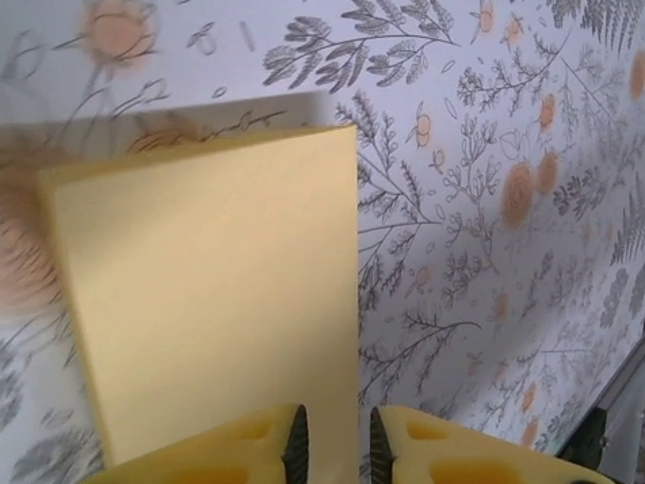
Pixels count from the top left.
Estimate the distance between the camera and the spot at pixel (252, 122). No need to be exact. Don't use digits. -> sixteen centimetres
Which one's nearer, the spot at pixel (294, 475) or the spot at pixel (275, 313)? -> the spot at pixel (294, 475)
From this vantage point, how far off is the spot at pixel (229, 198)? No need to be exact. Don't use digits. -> fourteen centimetres
